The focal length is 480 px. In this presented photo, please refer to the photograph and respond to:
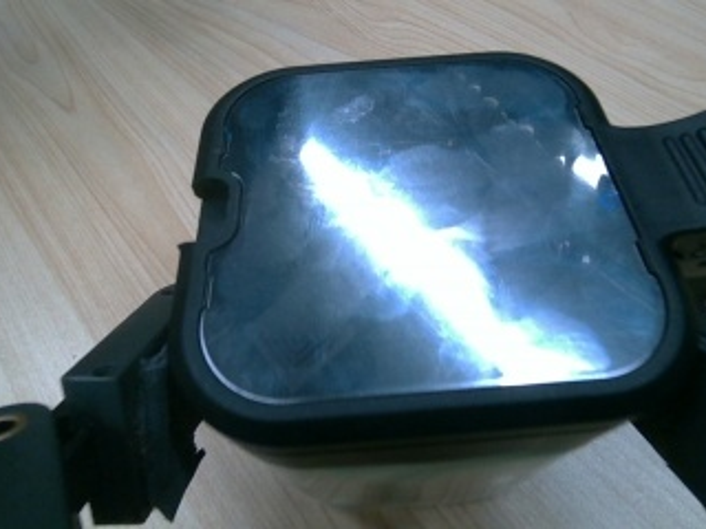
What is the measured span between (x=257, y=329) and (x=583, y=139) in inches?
2.26

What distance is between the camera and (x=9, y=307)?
0.571ft

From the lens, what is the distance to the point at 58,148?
21.7cm

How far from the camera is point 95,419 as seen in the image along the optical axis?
0.064 meters

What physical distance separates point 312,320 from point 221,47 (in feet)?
0.763

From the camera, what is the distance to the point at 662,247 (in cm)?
6.5

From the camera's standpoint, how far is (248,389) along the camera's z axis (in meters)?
0.057

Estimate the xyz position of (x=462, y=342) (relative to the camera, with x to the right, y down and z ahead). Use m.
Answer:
(0.013, 0.010, 0.058)

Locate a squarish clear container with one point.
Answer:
(431, 463)

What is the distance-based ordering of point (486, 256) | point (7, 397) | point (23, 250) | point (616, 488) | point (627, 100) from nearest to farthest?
point (486, 256), point (616, 488), point (7, 397), point (23, 250), point (627, 100)

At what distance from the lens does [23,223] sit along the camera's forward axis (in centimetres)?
19.5

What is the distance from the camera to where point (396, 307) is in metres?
0.061

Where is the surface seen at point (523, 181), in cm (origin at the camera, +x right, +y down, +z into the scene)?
(2.5, -1.2, 7.0)

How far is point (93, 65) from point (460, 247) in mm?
255

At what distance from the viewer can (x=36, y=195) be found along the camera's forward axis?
0.664ft

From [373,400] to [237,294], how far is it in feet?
0.075

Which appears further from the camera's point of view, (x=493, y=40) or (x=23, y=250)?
(x=493, y=40)

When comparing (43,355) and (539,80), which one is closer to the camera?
(539,80)
